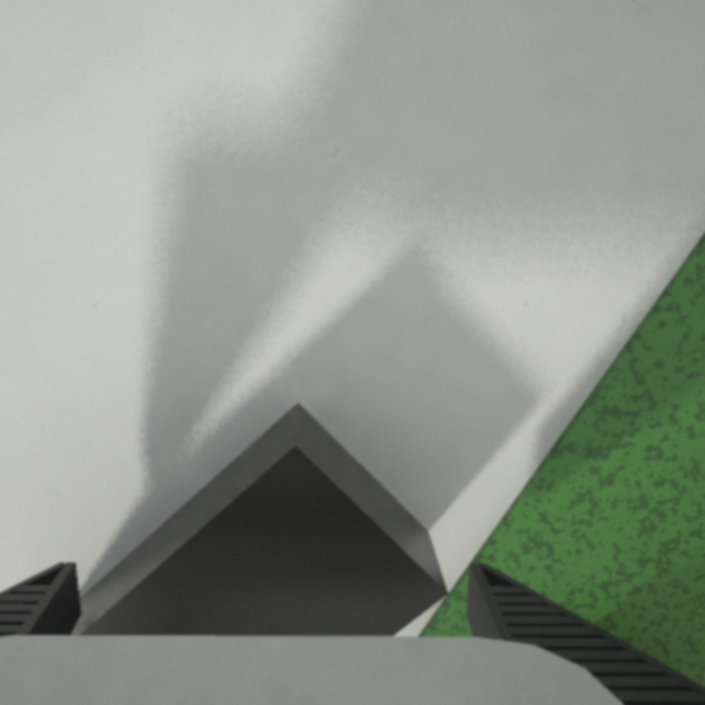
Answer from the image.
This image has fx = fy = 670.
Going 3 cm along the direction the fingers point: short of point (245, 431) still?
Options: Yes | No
No
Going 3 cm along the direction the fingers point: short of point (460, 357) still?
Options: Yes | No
No
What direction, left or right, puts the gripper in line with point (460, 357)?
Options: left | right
right
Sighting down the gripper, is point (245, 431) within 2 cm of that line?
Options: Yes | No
No
